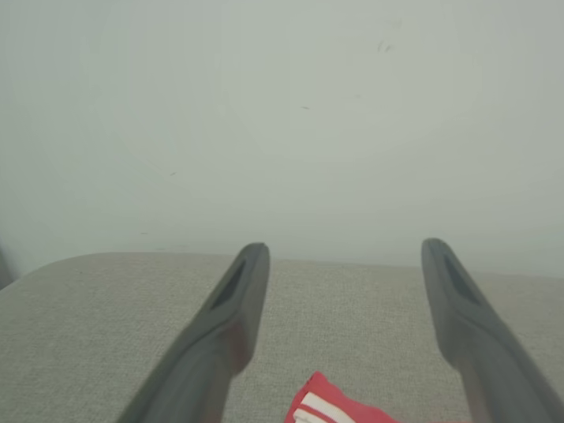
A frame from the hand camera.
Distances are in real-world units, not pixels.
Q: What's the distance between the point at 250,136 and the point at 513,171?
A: About 0.414 meters
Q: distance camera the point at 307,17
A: About 0.542 meters
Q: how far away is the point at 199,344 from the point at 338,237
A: About 0.594 meters
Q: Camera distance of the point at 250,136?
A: About 0.624 meters
